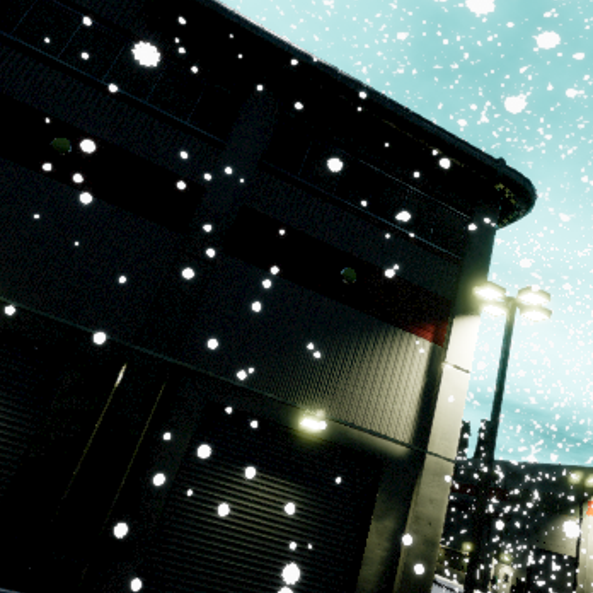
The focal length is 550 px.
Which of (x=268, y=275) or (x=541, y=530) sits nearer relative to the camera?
(x=268, y=275)

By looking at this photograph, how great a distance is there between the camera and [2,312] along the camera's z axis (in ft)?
41.1

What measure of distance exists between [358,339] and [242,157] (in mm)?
5943

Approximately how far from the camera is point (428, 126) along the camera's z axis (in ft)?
52.1

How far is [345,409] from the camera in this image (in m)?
14.6

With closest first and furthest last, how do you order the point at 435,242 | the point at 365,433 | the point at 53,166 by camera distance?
1. the point at 53,166
2. the point at 365,433
3. the point at 435,242

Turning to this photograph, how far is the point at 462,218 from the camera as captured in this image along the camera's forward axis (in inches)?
685

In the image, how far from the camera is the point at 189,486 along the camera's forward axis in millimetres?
13386

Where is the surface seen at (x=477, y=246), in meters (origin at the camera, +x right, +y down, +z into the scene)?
(5.91, -1.66, 16.96)

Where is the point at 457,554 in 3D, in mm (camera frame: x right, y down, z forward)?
(15642, 24245, 53296)

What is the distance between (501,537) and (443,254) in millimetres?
40874

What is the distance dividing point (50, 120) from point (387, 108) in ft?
29.4

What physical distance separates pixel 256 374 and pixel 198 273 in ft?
9.46

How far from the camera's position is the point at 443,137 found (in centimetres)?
1600

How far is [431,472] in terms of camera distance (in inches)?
584

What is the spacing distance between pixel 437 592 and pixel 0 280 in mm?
37738

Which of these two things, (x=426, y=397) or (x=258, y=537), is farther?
(x=426, y=397)

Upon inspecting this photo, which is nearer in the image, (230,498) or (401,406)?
(230,498)

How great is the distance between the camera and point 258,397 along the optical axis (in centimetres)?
1395

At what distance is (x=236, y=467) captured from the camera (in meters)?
13.8

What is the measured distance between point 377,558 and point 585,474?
3529 centimetres

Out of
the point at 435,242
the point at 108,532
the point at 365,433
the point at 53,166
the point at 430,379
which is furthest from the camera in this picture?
the point at 435,242

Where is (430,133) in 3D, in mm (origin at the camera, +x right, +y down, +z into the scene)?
(4132, -5004, 15886)
